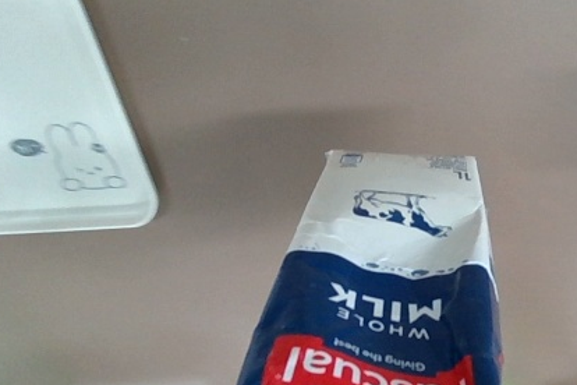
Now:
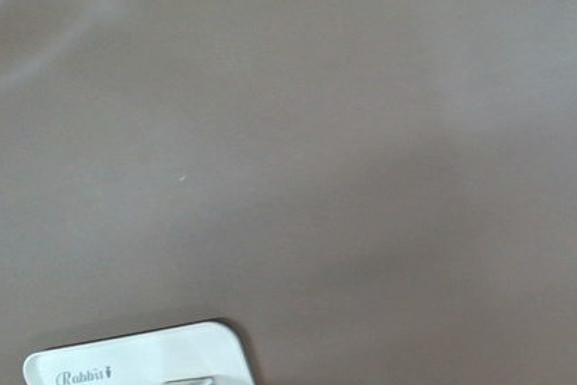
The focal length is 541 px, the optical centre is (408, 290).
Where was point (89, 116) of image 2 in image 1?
out of view
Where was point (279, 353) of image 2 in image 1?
[151, 35]
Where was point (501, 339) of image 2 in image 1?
[480, 49]
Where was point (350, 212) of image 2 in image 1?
out of view
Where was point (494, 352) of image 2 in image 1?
[467, 68]
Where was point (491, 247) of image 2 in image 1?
out of view
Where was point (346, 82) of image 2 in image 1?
out of view
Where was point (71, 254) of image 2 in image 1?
out of view
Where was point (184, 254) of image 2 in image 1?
out of view
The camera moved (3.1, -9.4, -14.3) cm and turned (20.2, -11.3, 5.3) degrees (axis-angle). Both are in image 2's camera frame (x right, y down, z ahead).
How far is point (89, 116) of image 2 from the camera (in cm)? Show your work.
Same point in image 1: out of view, so can't triangulate
Depth ≈ 56.9 cm
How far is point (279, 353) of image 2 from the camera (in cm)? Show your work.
Same point in image 1: (151, 35)
Lens distortion: small
With the camera's turn undone = (151, 35) rotated by (-20.2, 11.3, -5.3) degrees = (277, 268)
Disparity in y = 268 - 353 = -85 px
Pixels from centre = 268 - 290 = -22 px
Depth = (focal length × move down - pixels from centre × move ahead) / disparity = (541 × (-9.4) - (-22) × (-14.3)) / (-85) = (-5085.4 - 314.6) / (-85) = -5400 / (-85) = 63.5 cm
